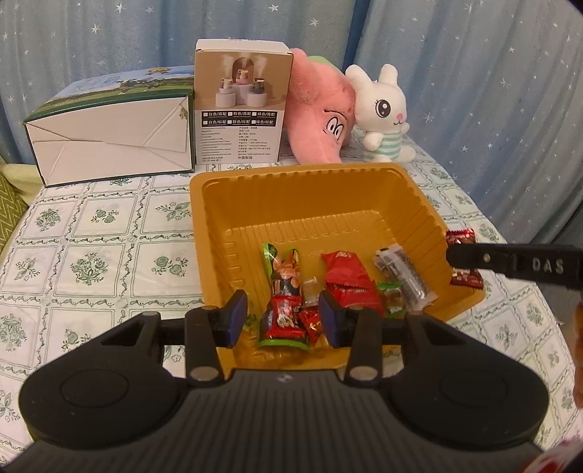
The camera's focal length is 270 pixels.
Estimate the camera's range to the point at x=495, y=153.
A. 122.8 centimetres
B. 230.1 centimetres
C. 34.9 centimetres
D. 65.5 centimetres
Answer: D
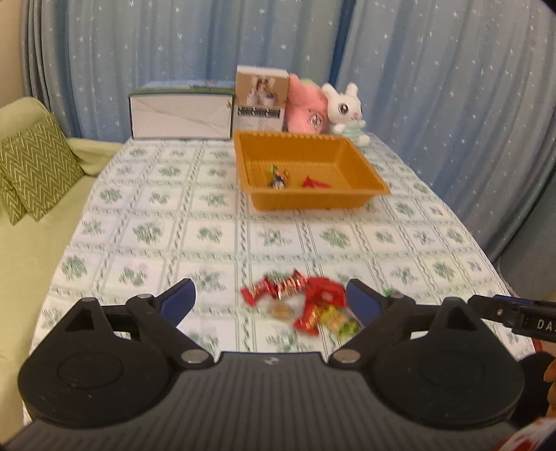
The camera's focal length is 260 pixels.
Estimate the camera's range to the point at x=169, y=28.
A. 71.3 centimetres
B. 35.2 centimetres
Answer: A
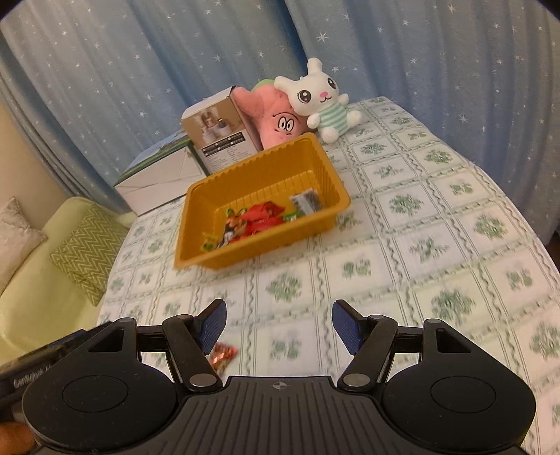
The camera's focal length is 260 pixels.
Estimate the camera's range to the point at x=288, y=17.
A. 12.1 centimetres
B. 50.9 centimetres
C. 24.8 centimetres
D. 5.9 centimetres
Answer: B
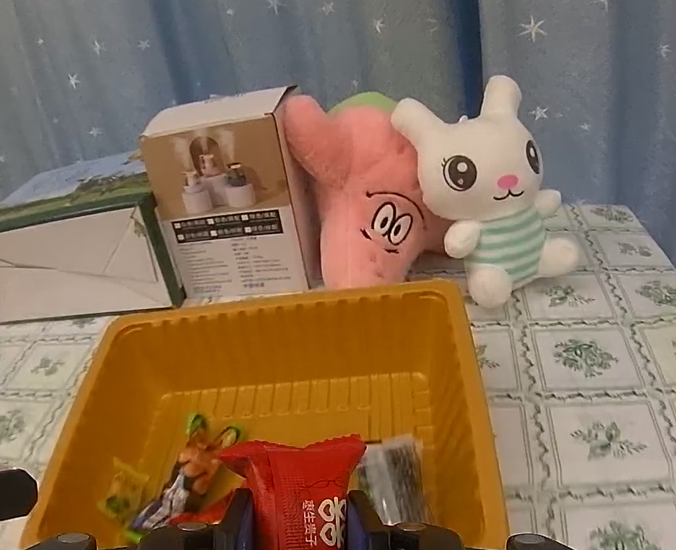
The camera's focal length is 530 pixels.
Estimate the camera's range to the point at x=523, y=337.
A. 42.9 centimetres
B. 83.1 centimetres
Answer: A
